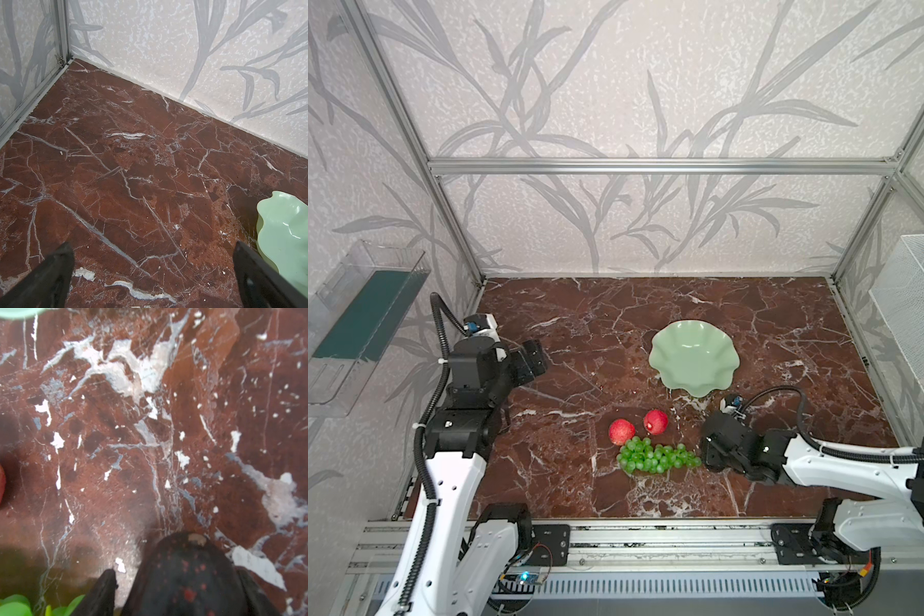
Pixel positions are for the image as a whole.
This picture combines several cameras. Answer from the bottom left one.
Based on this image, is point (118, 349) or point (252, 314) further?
point (118, 349)

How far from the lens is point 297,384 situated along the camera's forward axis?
3.52 inches

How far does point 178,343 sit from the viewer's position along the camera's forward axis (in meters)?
0.11

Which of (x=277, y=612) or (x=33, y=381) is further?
(x=33, y=381)

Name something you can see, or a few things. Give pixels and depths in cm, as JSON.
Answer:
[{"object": "dark avocado", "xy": [187, 592], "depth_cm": 6.6}]

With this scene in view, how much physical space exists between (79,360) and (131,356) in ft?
0.12

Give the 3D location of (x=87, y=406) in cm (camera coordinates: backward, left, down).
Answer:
(-12.9, 4.0, -3.2)

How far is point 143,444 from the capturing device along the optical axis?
115mm

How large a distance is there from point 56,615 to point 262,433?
0.14 metres

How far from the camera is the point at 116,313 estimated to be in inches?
4.85

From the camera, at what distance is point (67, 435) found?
0.13 m

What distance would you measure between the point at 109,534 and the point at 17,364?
0.13 metres

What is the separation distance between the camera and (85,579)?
4.97 inches

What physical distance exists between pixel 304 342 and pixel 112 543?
140mm

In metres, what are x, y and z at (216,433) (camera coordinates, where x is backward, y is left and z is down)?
(-0.102, -0.033, -0.014)

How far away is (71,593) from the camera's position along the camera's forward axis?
129mm

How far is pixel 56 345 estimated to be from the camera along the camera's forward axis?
13.8cm

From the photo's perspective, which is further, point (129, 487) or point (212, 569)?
point (129, 487)
